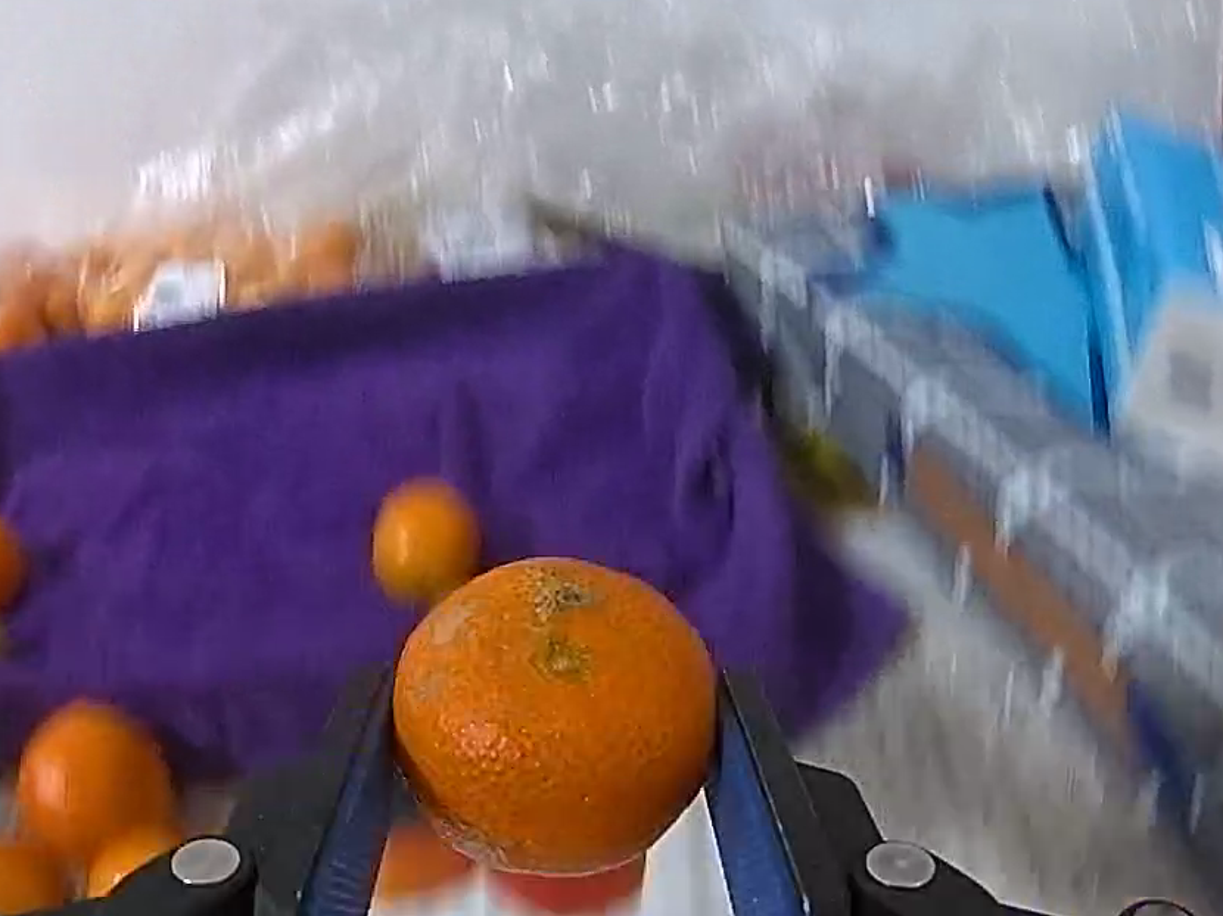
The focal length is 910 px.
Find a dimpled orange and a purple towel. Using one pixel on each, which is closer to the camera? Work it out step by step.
Dimpled orange: pixel (554, 713), depth ≈ 10.0 cm
Purple towel: pixel (271, 430), depth ≈ 35.6 cm
Depths: 10.0 < 35.6
Answer: dimpled orange
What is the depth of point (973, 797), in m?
0.192
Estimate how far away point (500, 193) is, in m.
0.417
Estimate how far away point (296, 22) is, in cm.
44.2
